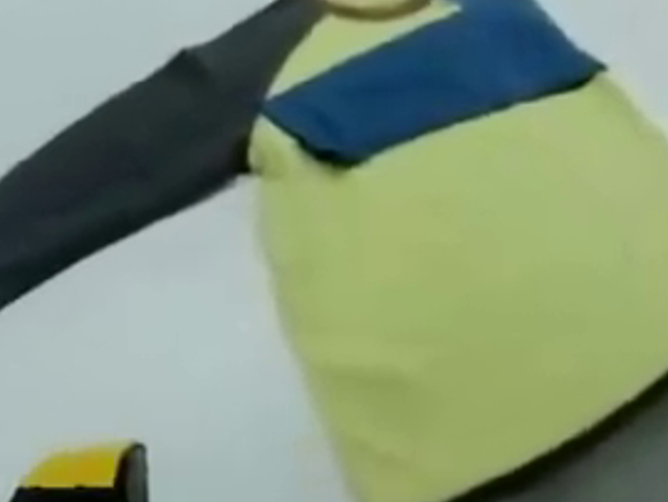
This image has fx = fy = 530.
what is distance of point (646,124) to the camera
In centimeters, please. Approx. 40.1 centimeters
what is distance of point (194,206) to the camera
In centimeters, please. Approx. 34.1 centimeters
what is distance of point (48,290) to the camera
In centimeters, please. Approx. 30.5 centimeters
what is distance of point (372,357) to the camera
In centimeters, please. Approx. 29.2 centimeters
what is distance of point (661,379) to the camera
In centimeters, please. Approx. 29.3 centimeters
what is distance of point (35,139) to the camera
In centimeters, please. Approx. 36.6 centimeters
